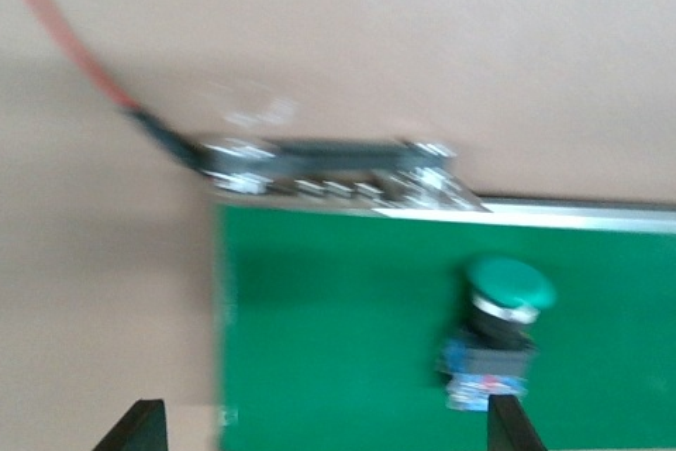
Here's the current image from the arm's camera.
Q1. In the direction the gripper is pointing, how far off is the green-capped button at (495, 331)?
[A] 12cm [B] 21cm
A1. A

Q2. Would the gripper have to move left or right to meet the green-capped button at (495, 331)?
[A] left [B] right
A2. B

